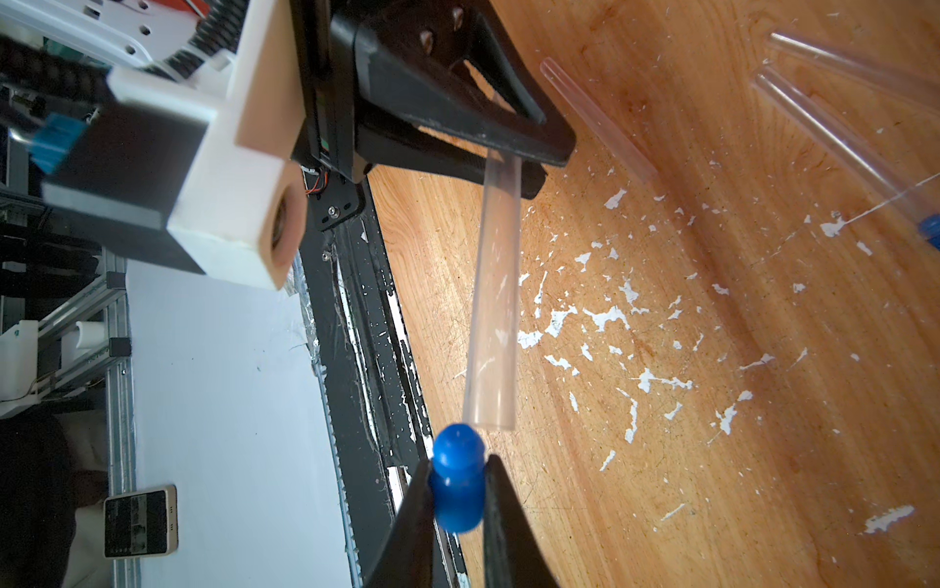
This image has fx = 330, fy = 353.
depth reading for the blue stopper at x=458, y=480 (m):
0.083
the blue stopper at x=458, y=480 - width (m):
0.014
